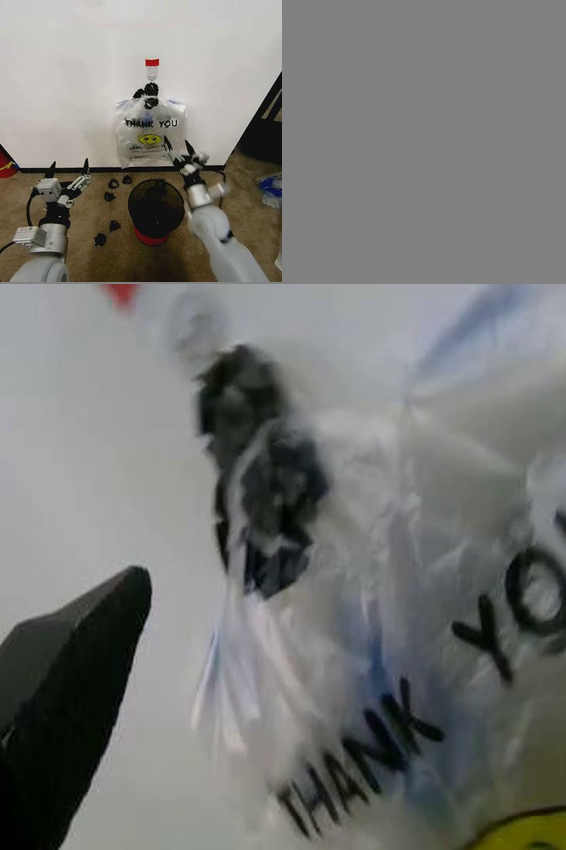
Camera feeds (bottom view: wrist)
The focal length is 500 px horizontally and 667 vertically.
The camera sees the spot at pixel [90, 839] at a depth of 47.5 cm.
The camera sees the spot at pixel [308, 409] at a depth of 26.8 cm.
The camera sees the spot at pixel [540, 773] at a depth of 21.8 cm.
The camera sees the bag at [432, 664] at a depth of 23.5 cm.
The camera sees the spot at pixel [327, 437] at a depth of 24.4 cm.
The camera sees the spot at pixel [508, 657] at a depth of 21.5 cm.
